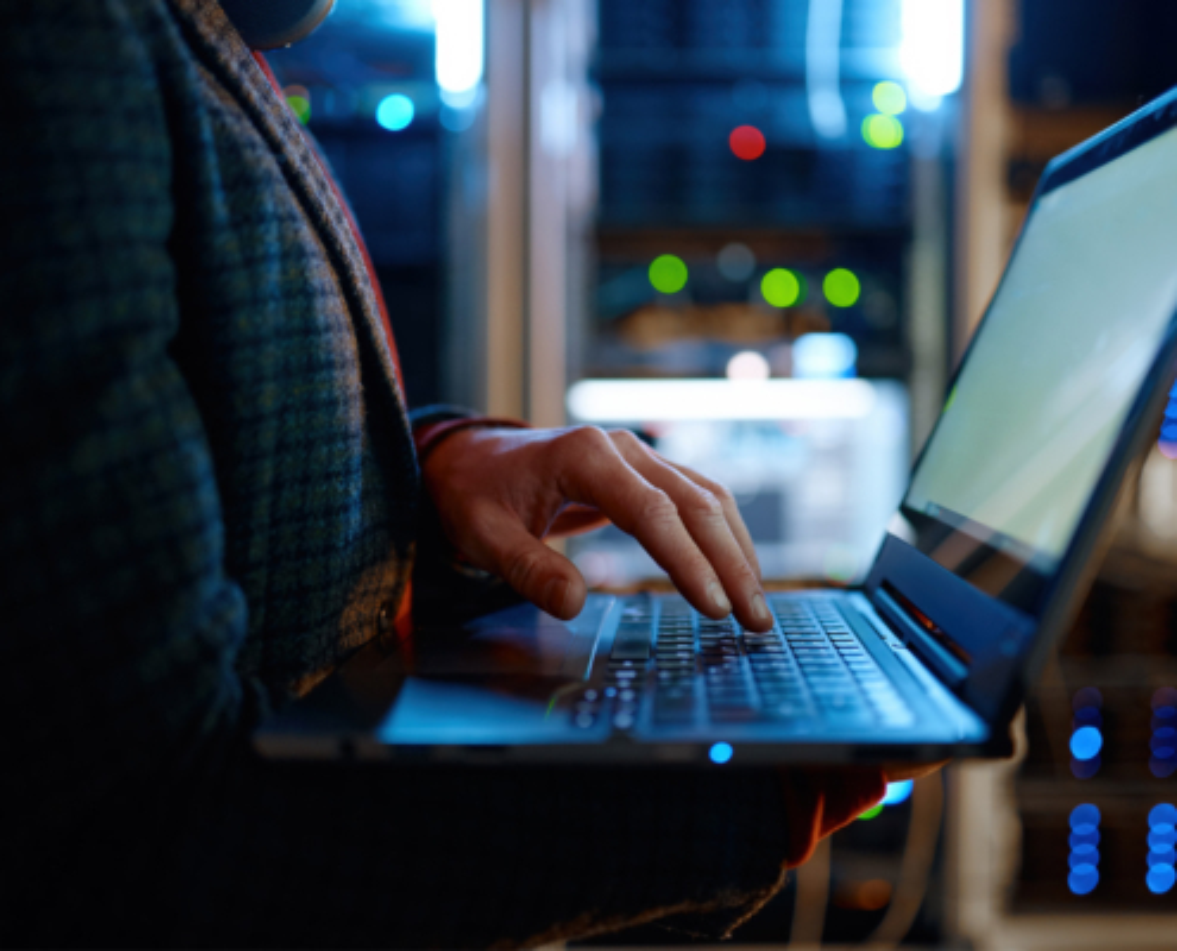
| depth reading for the laptop touchpad | 422 mm |
| measured depth of the laptop keyboard | 368 mm |
| nearer item, the point at (253, 8) vs the point at (36, 745) | The point at (36, 745) |
| the point at (17, 676) depth | 277 mm |
| the laptop touchpad near (512, 643) ↔ the laptop keyboard near (740, 671) distance | 100 mm |
| viewer distance to the point at (143, 790) | 296 mm |
| spatial distance the point at (253, 8) to the point at (17, 676) | 263 mm |
